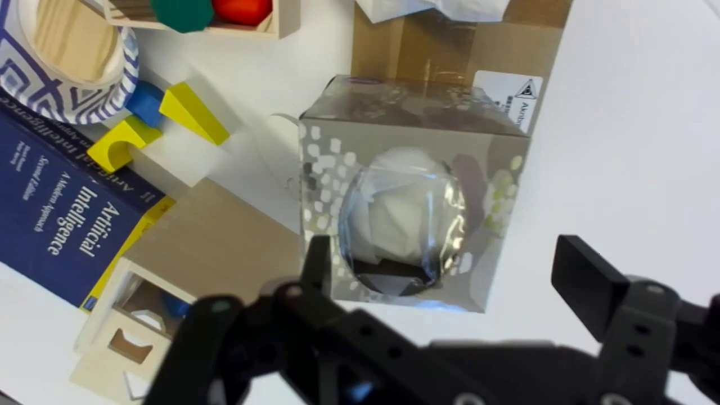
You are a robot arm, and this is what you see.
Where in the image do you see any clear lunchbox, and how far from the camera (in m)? I can't tell, because I don't see any clear lunchbox.
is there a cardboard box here Yes
